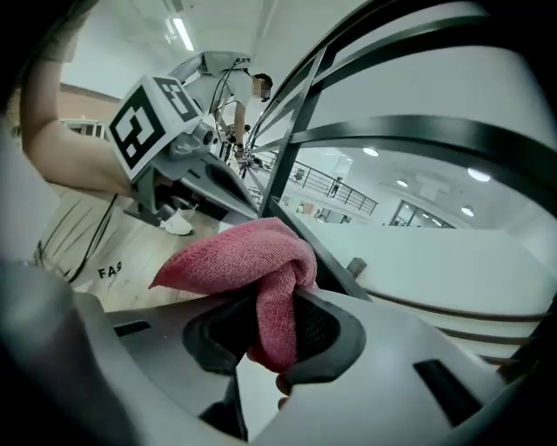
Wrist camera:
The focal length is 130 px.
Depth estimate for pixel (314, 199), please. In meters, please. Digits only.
5.50
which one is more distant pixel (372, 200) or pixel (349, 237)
pixel (372, 200)
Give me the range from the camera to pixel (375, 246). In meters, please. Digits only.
1.39
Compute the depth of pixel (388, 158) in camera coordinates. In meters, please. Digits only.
4.92
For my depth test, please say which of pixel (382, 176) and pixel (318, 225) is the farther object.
pixel (382, 176)
